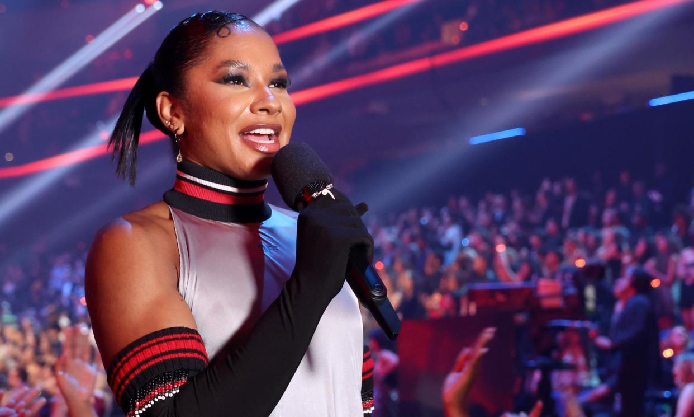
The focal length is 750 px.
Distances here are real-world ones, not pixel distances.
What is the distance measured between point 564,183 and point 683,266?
412 cm

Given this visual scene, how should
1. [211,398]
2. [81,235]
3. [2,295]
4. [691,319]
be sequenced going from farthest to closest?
[81,235]
[2,295]
[691,319]
[211,398]

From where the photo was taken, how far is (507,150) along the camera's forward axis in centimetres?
1219

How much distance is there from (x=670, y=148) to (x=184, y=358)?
10.1 metres

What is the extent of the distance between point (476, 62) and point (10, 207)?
8.76 meters

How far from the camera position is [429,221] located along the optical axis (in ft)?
32.9

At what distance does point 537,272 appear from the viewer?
7.28 metres

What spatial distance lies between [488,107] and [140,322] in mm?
10300

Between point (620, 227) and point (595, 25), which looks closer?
point (620, 227)

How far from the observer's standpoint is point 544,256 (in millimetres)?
7281

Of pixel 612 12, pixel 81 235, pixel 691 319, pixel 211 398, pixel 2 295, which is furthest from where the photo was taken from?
pixel 81 235

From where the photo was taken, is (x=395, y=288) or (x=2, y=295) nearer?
(x=395, y=288)

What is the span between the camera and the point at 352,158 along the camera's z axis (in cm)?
1318

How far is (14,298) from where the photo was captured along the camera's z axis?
458 inches

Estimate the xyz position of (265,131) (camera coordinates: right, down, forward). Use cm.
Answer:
(-15, -14, 134)

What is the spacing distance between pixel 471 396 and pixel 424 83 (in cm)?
748

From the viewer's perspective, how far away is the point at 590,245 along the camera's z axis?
24.3ft

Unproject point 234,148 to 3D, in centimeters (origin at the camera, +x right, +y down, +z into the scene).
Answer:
(-20, -11, 133)

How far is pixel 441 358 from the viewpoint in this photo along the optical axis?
3.96 meters

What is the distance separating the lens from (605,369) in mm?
5922

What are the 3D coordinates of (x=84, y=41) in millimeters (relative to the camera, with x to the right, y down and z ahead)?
(-3867, -2463, 11031)

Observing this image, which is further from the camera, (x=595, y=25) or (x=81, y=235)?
(x=81, y=235)

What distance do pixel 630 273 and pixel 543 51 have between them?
520 centimetres
